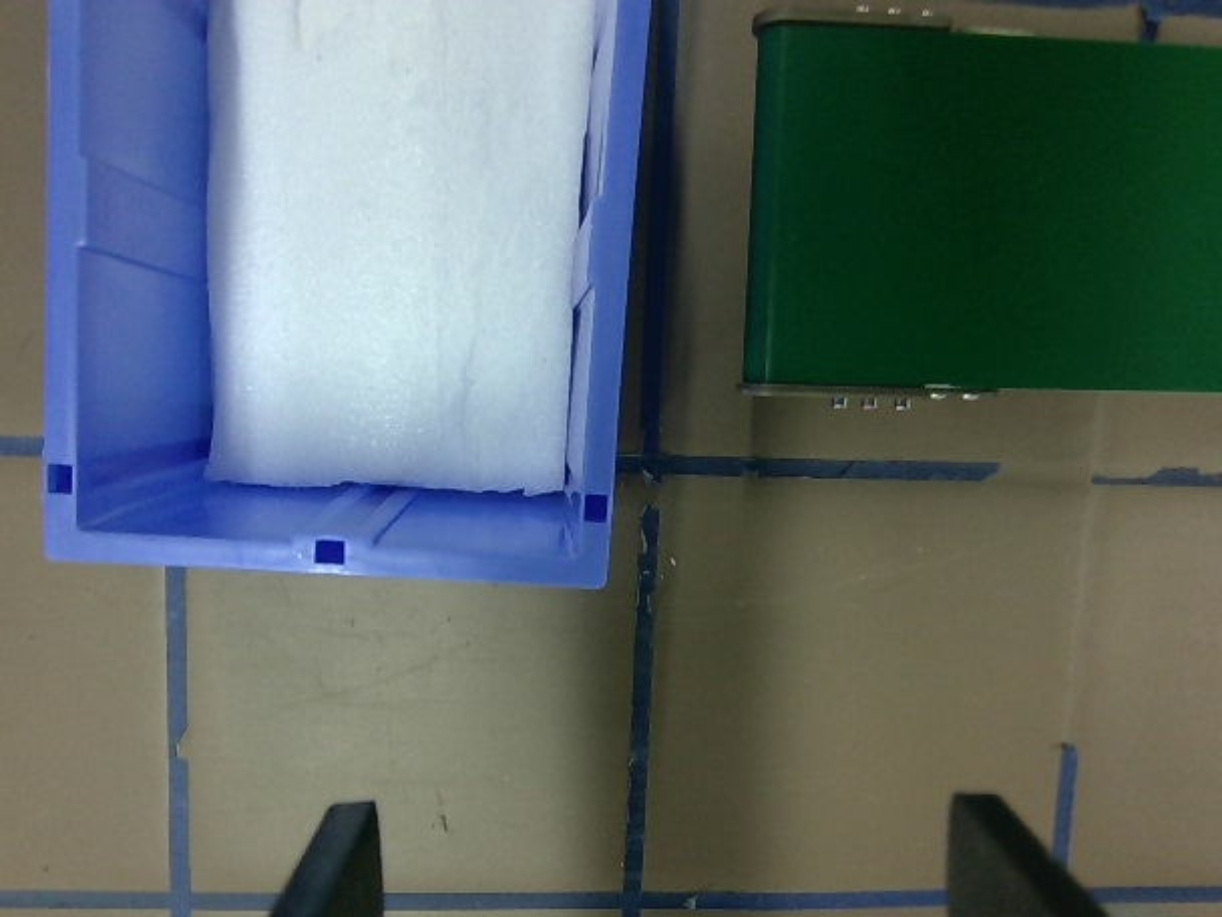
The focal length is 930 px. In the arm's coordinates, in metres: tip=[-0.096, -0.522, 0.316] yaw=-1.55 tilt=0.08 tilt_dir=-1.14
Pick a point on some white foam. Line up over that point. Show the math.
White foam: at (398, 161)
Spot straight below the gripper: (570, 547)
Offset right in the image ≈ -0.075 m
Offset up in the image ≈ 0.185 m
Image right, in the arm's axes = (cos(yaw), sin(yaw)) = (cos(-1.55), sin(-1.55)) = (0.021, -1.000)
Image up, in the arm's axes = (-sin(yaw), cos(yaw)) = (1.000, 0.021)
Move = offset right * image right + offset up * image up = -0.075 * (0.021, -1.000) + 0.185 * (1.000, 0.021) = (0.183, 0.079) m
Target = tip + move = (-0.096, -0.522) + (0.183, 0.079) = (0.087, -0.443) m
Distance to move = sqrt(0.183^2 + 0.079^2) = 0.199 m
Lined up to begin with (within 0.02 m)? 0.199 >= 0.02, so no
